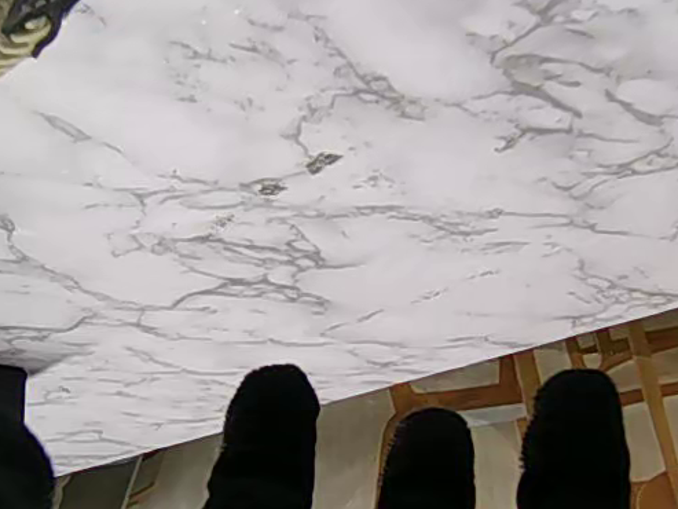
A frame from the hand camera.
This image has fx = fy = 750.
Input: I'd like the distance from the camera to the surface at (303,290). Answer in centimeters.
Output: Roughly 37.3 cm
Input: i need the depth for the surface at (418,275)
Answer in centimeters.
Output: Roughly 36.5 cm
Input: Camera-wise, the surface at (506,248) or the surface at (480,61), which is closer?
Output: The surface at (480,61)
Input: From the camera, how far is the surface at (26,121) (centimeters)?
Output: Roughly 23.1 cm
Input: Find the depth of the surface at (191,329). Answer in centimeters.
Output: Roughly 41.3 cm
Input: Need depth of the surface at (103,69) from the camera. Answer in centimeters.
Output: Roughly 21.1 cm
